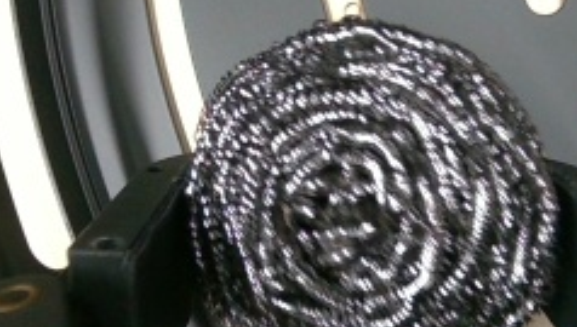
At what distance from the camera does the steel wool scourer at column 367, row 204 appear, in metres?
around 0.063 m
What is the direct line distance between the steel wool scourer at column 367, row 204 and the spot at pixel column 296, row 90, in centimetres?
around 1.7 cm
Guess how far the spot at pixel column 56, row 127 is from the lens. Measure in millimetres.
around 129 mm
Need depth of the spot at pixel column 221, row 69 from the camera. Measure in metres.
around 0.122 m
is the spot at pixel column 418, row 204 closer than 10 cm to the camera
yes
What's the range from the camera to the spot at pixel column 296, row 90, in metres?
around 0.068 m
